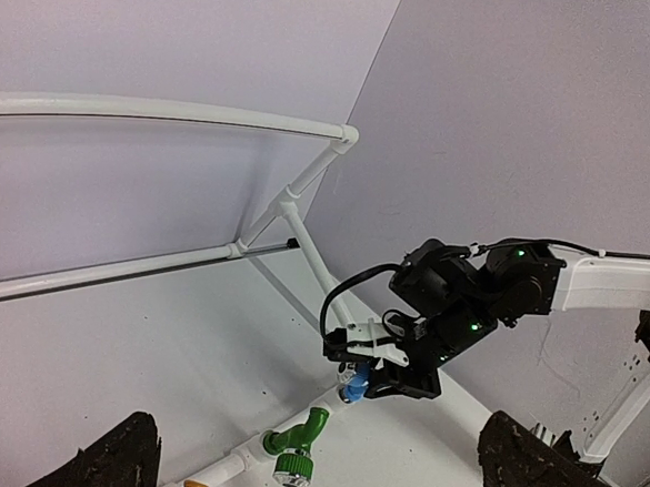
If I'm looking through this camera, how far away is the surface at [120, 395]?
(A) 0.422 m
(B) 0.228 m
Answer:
A
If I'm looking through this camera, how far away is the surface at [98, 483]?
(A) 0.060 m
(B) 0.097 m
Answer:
A
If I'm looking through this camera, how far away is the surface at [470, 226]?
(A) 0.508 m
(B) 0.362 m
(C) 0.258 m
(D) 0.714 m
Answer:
D
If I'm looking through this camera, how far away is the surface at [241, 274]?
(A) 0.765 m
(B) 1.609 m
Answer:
A
